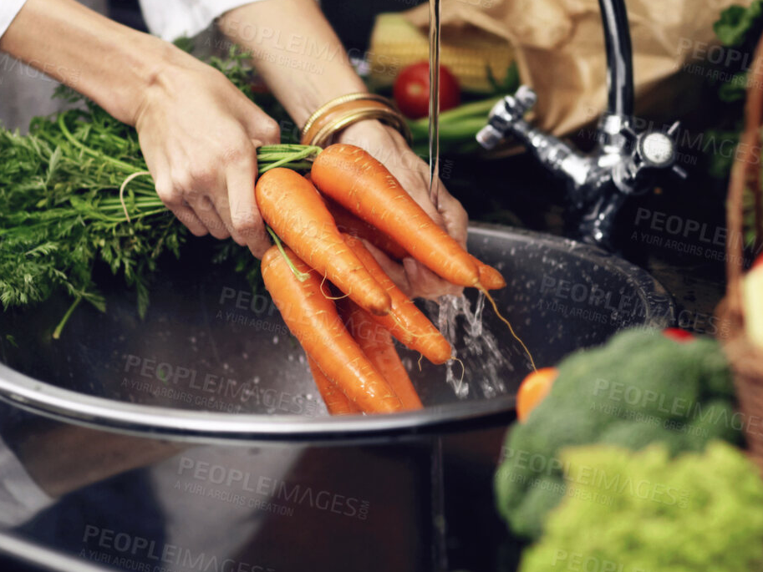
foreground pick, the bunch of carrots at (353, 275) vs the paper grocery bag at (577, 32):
The bunch of carrots.
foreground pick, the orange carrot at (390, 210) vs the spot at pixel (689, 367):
The spot at pixel (689, 367).
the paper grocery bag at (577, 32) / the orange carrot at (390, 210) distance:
36 centimeters.
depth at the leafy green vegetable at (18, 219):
88 centimeters.
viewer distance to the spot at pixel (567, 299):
90 centimeters.
